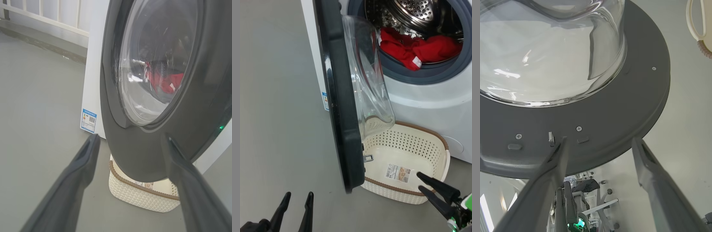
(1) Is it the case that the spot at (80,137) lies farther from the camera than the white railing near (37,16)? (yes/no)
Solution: No
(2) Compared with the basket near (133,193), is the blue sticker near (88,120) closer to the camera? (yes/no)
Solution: No
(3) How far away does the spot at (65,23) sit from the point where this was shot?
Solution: Approx. 138.8 cm
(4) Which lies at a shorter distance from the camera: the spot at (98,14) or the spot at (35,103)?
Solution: The spot at (98,14)
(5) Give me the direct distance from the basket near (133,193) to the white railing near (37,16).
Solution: Approx. 169.6 cm
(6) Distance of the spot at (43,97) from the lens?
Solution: Approx. 91.9 cm
